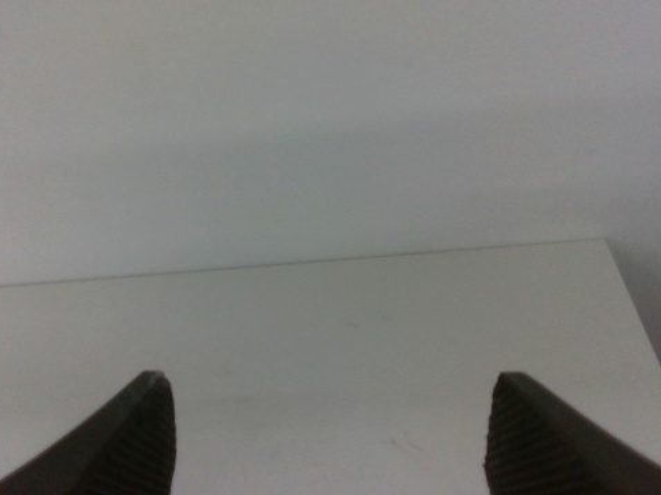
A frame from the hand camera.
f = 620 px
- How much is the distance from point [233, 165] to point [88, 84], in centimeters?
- around 15.3 cm
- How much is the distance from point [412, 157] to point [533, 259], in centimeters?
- around 17.0 cm
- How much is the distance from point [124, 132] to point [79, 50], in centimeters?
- around 8.6 cm
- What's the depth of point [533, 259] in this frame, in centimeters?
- around 65.4 cm
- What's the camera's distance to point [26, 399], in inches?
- around 22.8 in
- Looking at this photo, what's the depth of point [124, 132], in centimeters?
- around 59.8 cm
